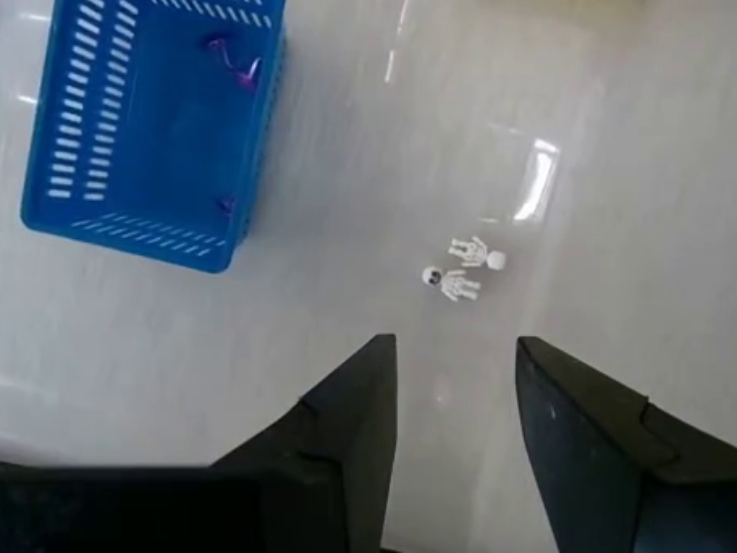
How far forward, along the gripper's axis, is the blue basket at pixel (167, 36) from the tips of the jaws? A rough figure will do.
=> 24 centimeters more.
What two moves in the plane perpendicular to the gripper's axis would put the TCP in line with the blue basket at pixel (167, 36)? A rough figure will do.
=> It's 16 centimeters left and 8 centimeters up in the gripper's frame.
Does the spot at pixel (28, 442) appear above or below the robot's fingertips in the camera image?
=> The spot at pixel (28, 442) appears below the robot's fingertips in the camera image.
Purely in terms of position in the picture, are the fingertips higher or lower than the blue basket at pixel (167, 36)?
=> The fingertips are lower in the picture.
